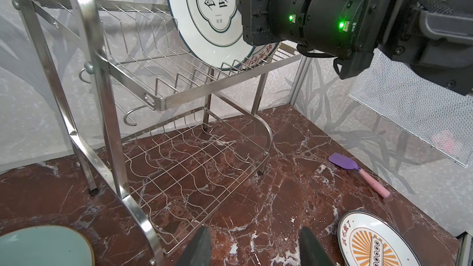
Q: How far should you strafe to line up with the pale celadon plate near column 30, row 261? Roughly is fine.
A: 0.34 m to the left
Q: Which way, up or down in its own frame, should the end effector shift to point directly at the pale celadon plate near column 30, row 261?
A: Down
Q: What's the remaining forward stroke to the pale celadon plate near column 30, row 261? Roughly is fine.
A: Around 0.13 m
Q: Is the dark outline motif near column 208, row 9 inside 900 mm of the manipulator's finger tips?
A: Yes
